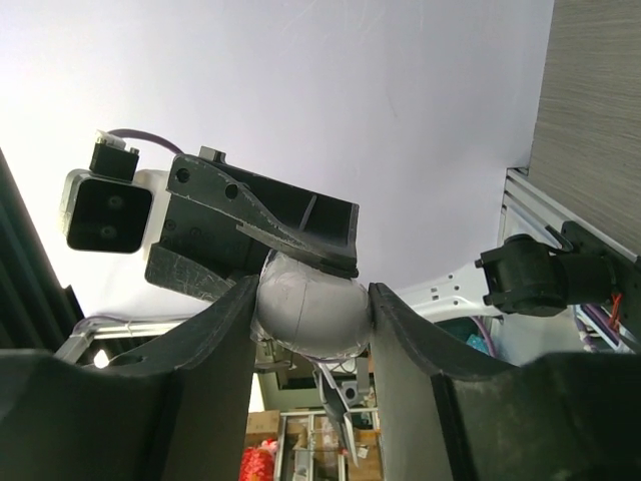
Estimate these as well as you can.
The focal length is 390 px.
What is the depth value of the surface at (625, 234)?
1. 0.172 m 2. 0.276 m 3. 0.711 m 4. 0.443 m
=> 4. 0.443 m
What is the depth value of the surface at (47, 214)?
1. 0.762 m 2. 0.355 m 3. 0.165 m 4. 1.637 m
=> 1. 0.762 m
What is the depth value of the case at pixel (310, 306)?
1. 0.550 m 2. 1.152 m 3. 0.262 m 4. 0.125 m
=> 4. 0.125 m
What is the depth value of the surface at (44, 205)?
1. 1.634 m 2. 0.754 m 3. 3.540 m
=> 2. 0.754 m
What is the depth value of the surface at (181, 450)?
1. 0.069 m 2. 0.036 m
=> 1. 0.069 m
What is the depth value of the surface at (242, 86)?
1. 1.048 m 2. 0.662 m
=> 2. 0.662 m
